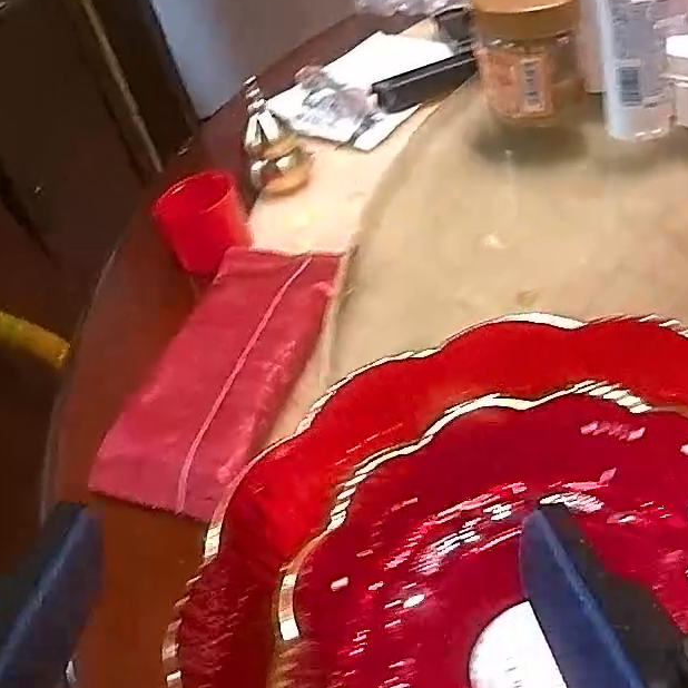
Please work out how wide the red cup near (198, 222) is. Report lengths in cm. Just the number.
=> 5.3
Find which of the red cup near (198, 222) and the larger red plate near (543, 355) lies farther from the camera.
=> red cup
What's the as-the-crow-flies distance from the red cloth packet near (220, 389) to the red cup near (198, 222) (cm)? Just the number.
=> 12.9
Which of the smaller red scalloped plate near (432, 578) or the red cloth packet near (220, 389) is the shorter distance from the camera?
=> smaller red scalloped plate
